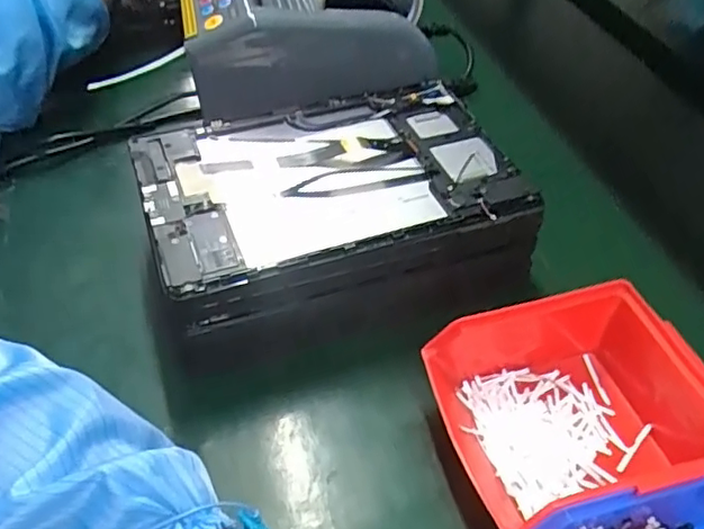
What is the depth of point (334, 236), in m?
0.395
